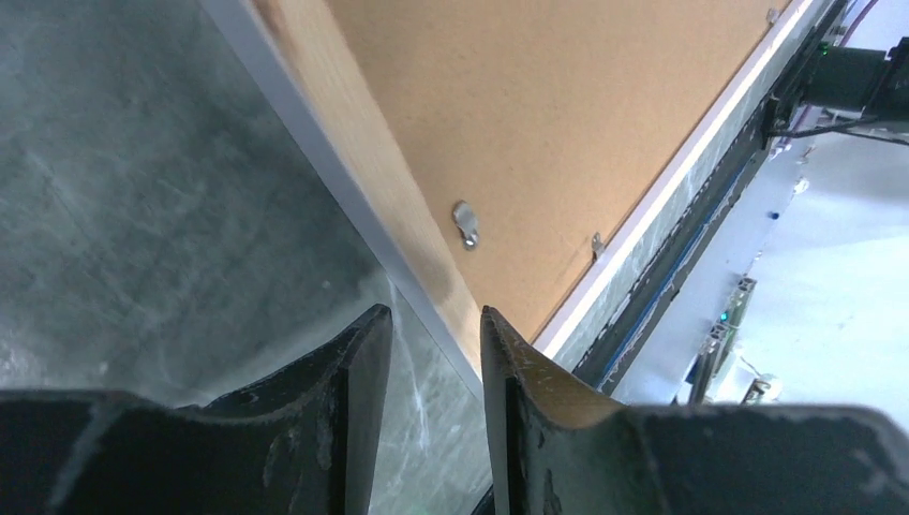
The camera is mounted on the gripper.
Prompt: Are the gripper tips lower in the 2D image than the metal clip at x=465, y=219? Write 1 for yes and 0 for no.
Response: 1

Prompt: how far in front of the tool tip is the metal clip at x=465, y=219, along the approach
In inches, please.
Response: 1.3

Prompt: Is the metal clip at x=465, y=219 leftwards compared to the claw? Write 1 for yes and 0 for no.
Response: 0

